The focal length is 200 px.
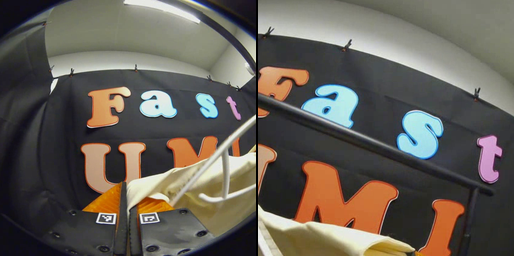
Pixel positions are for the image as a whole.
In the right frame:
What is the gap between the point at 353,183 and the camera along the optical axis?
0.74 metres

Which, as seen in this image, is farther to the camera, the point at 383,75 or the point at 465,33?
the point at 465,33

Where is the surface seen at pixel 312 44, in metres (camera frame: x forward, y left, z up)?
(0.974, 0.427, 0.564)

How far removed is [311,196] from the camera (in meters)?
0.68

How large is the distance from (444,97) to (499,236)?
89.3cm

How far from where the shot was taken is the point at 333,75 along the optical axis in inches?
35.47

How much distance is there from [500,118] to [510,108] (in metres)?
1.07

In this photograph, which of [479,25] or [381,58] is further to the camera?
[479,25]

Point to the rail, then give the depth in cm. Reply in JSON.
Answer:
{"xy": [354, 140], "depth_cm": 23.3}

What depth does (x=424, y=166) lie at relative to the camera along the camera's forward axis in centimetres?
26.5

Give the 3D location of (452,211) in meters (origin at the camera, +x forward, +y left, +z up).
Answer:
(0.759, -0.299, -0.418)

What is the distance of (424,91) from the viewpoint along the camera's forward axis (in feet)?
3.24

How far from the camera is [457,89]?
3.445 ft

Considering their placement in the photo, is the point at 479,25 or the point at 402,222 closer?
the point at 402,222

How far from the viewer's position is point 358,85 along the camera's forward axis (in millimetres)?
907

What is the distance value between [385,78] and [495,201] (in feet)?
2.99

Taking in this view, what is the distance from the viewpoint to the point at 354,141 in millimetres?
234

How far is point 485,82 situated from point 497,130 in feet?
3.63
